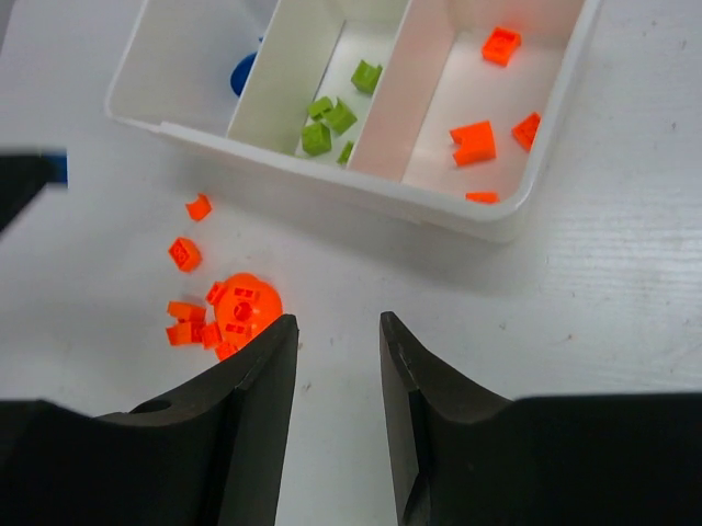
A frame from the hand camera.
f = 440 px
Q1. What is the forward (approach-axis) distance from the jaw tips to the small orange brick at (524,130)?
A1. 0.127 m more.

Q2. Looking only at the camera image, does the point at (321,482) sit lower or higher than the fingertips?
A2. In the camera image, the point at (321,482) appears lower than the fingertips.

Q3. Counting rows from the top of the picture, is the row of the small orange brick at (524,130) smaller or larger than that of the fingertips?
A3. The row number is smaller for the small orange brick at (524,130).

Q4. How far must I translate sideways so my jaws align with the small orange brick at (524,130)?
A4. Probably 0.100 m right.

